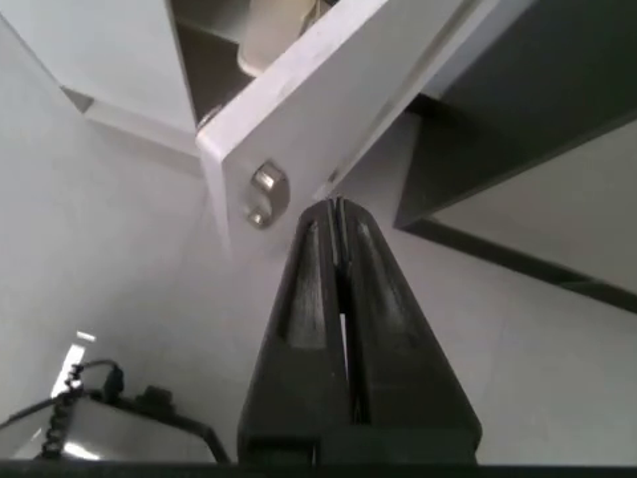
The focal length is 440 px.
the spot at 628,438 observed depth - 1111 millimeters.
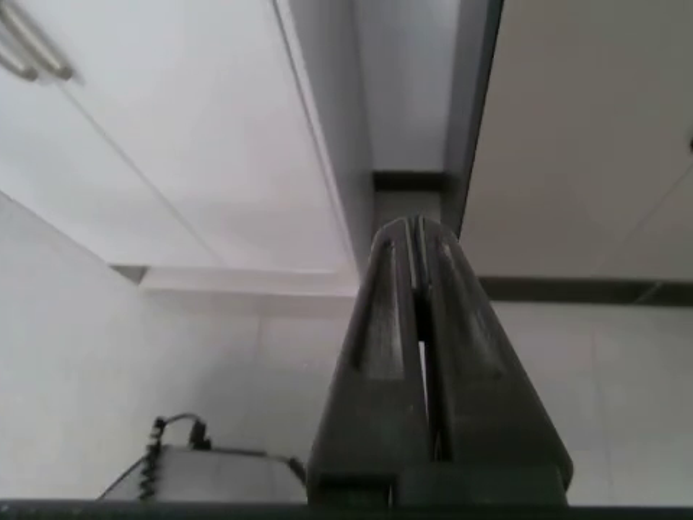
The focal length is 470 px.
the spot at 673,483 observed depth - 946 millimeters.
